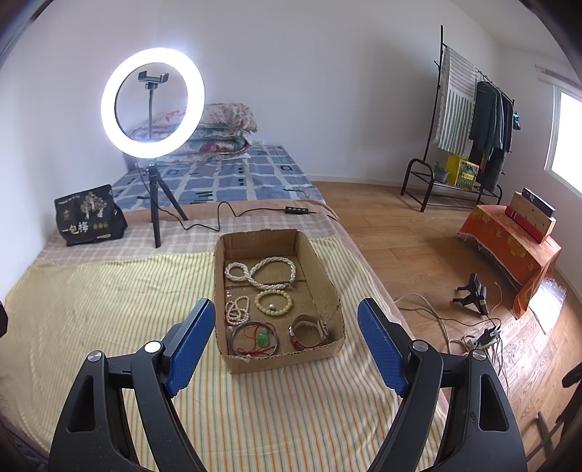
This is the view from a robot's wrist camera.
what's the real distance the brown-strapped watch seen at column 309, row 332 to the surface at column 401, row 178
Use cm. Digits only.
212.6
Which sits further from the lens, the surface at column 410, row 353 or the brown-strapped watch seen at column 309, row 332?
brown-strapped watch seen at column 309, row 332
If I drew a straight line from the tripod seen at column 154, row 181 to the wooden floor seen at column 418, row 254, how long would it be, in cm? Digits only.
124.8
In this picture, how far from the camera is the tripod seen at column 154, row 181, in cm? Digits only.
46.4
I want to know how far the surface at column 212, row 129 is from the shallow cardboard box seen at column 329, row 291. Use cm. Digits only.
108.4
